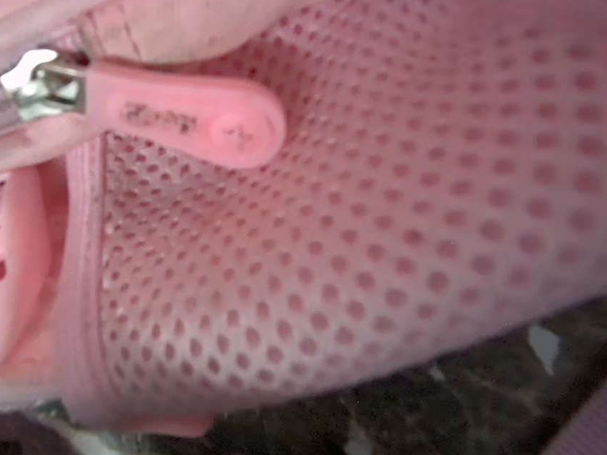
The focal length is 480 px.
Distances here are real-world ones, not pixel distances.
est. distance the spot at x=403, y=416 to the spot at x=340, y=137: 0.066 metres
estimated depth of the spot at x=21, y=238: 0.075 metres
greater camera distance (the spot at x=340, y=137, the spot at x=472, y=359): the spot at x=472, y=359
